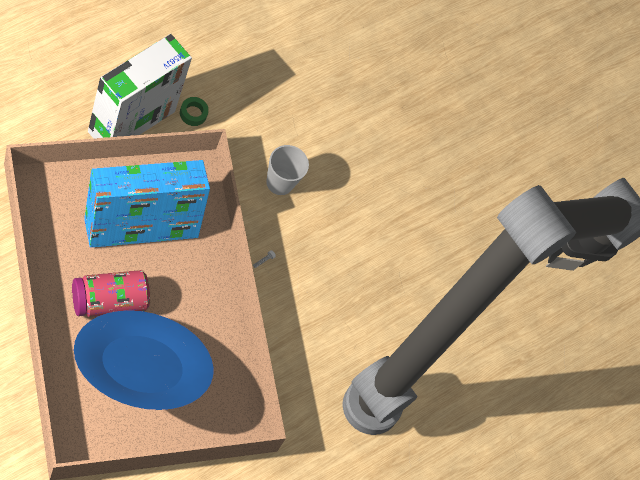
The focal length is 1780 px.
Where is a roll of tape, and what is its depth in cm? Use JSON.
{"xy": [197, 104], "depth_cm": 336.3}
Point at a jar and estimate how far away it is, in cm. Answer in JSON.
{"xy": [110, 293], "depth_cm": 309.8}
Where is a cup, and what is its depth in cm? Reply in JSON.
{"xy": [286, 169], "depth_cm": 334.6}
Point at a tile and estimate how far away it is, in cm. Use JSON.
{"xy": [565, 263], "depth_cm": 314.9}
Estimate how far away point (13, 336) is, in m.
3.105
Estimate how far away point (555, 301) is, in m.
3.374
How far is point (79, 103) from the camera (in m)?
3.321
